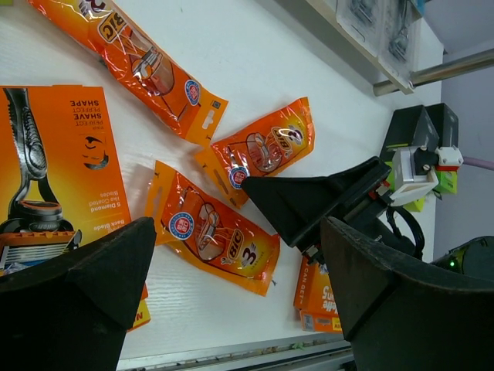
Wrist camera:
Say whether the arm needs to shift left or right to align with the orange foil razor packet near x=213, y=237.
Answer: left
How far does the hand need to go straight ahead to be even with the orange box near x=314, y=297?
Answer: about 5.7 cm
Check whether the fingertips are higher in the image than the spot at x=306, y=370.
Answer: yes
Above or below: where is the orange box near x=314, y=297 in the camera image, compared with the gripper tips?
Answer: below
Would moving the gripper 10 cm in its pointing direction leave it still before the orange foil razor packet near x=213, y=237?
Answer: no
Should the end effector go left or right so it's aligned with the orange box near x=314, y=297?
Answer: right
